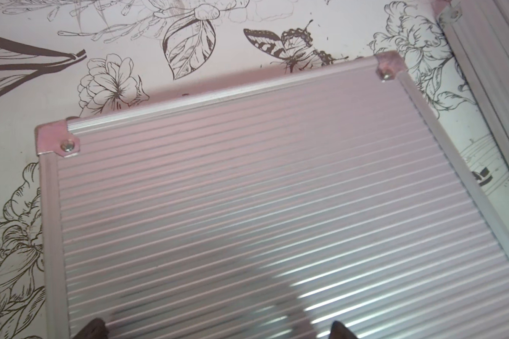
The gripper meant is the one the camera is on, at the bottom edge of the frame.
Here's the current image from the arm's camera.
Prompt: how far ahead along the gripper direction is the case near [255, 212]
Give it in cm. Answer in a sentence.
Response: The approach-axis offset between the TCP and the case near [255, 212] is 4.3 cm.

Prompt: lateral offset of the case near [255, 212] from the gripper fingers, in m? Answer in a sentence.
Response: I need to move sideways to line up with the case near [255, 212], and the move is 0.017 m right.

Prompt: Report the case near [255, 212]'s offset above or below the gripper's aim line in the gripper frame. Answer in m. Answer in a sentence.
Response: The gripper's vertical error to the case near [255, 212], expressed in its own frame, is 0.023 m up.

